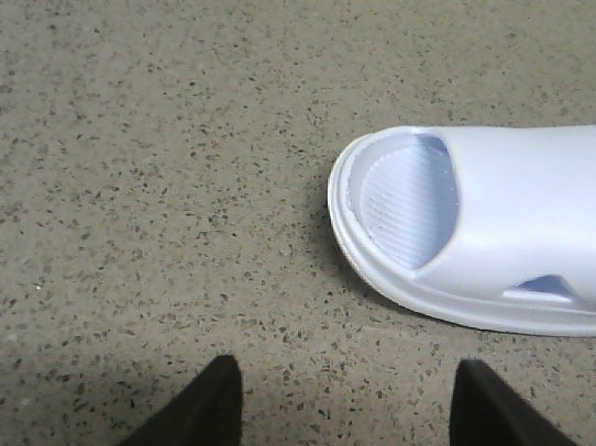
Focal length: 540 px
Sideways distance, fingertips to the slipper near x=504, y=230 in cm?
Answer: 6.1 cm right.
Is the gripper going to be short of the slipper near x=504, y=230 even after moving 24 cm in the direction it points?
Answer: no
